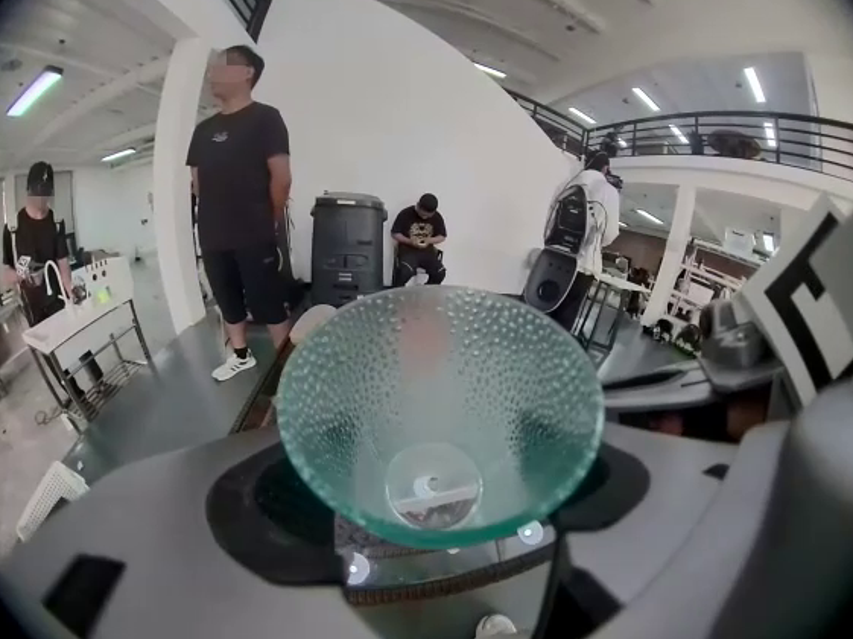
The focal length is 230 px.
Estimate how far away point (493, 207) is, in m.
2.533
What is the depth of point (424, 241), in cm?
219.3
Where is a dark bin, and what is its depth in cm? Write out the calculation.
Location: (345, 244)
Endpoints: (313, 248), (383, 250)
Size in pixels = √((383 - 313)² + (250 - 248)²) = 70 px
Actual size ≈ 54.4 cm
Distance from the camera = focal length · actual size / size in pixels = 230 · 54.4 / 70 = 178.7 cm
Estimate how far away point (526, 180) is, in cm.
250.5
